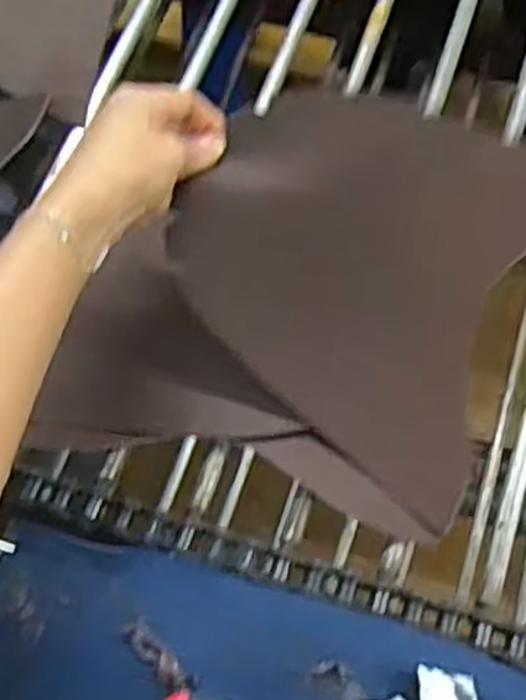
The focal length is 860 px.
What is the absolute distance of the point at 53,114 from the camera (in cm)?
62.8

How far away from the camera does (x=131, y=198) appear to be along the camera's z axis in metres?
0.46

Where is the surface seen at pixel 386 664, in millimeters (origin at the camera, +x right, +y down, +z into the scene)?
(64, 164, 430)

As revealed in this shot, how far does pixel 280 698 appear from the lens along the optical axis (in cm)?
40.9

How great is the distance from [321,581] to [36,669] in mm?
163

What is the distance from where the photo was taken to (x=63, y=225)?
41.7 cm

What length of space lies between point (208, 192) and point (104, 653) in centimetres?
27.3

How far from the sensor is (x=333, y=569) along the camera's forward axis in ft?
1.57

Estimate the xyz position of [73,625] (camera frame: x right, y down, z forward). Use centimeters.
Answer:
(-9.8, 14.3, 42.2)

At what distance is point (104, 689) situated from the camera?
1.326 ft

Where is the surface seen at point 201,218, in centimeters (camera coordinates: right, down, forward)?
(-3.8, -7.4, 52.4)

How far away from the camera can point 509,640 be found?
18.28 inches

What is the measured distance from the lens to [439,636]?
0.46 m

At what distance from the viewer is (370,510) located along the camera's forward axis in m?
0.50
